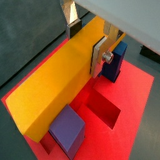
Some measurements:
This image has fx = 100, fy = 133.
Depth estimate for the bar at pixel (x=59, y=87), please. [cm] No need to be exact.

10 centimetres.

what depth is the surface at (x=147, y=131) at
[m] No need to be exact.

0.21 metres.

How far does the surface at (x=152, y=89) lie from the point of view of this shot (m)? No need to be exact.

0.26 metres.

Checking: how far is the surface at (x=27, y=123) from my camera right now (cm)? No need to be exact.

8 centimetres.

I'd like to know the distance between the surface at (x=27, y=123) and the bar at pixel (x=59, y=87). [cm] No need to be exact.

4 centimetres.

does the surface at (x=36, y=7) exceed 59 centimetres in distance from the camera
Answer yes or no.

No.

